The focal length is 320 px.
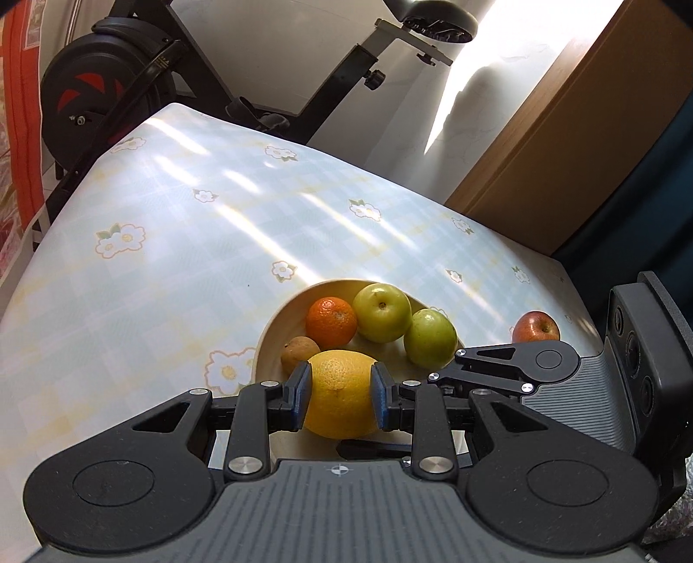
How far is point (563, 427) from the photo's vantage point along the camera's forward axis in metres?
0.063

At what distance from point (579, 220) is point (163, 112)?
845mm

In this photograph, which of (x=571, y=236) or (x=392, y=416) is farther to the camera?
(x=571, y=236)

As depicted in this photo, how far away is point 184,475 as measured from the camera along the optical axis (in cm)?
5.3

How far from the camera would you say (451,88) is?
67.9 cm

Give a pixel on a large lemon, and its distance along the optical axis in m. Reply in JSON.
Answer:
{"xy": [339, 401], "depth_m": 0.151}

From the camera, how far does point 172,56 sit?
0.504 meters

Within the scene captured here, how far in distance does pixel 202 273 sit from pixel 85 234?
0.115 m

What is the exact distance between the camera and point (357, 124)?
99.8 cm

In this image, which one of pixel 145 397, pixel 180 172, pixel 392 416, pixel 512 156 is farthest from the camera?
pixel 512 156

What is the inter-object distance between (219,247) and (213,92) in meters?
0.588

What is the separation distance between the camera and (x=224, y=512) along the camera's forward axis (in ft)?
0.149

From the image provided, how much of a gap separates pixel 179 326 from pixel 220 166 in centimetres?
21.0

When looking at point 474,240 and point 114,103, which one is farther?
point 114,103

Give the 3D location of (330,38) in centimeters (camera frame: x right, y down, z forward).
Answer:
(-3.7, -76.1, 74.7)

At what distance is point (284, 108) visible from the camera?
0.921m

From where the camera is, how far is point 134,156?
27.7 centimetres

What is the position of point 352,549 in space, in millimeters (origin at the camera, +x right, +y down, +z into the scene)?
(2, 40, 38)
